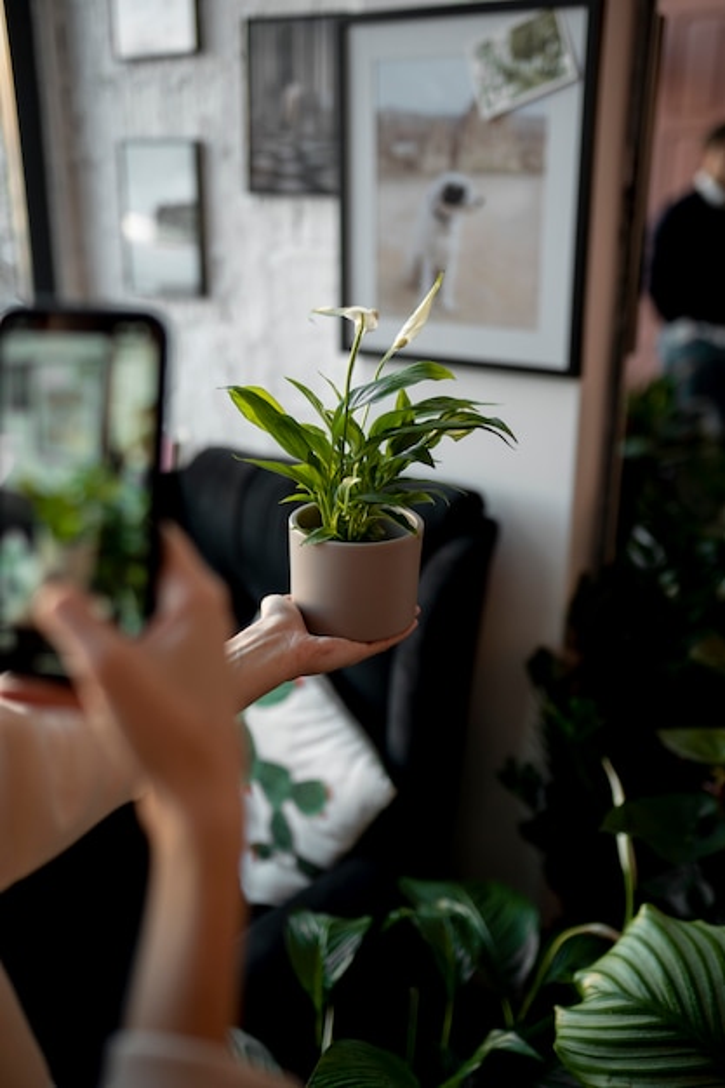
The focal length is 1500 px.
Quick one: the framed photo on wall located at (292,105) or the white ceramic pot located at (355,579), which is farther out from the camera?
The framed photo on wall.

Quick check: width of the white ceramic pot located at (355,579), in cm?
12 centimeters.

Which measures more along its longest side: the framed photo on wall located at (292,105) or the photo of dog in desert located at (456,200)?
The photo of dog in desert.

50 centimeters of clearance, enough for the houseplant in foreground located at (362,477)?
Yes.

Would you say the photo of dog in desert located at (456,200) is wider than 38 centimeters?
No.

